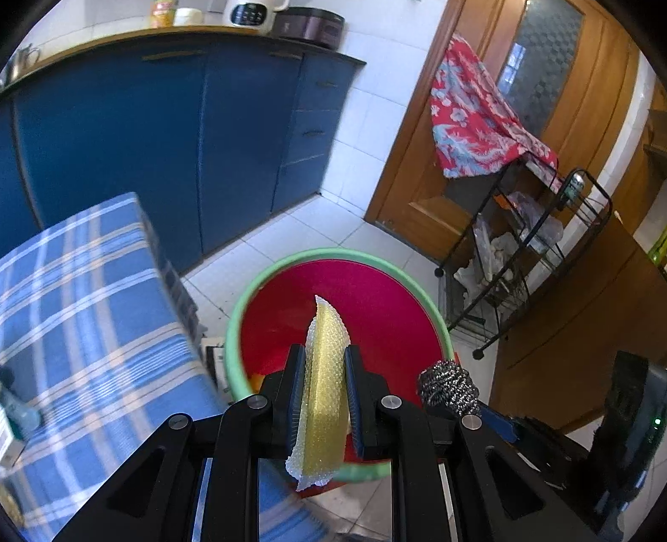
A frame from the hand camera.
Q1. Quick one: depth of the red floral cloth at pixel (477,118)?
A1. Roughly 76.9 centimeters.

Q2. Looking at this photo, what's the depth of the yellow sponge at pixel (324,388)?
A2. It's 10.0 centimeters away.

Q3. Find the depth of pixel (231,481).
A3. Maybe 4.1 centimeters.

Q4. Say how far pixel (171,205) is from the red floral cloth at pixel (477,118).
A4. ~110.0 centimeters

